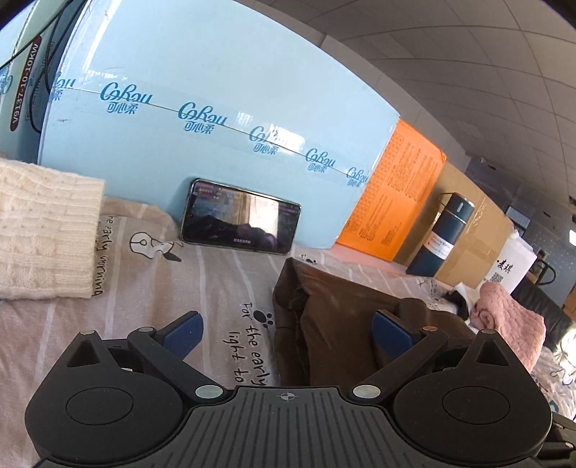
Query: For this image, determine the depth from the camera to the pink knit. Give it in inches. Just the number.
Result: 15.1
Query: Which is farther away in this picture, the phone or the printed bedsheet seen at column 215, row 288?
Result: phone
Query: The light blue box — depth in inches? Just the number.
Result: 9.4
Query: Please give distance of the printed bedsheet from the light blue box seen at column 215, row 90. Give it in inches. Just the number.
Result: 7.9
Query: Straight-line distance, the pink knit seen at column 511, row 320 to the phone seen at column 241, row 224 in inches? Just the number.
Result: 20.9
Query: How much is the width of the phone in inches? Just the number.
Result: 2.9
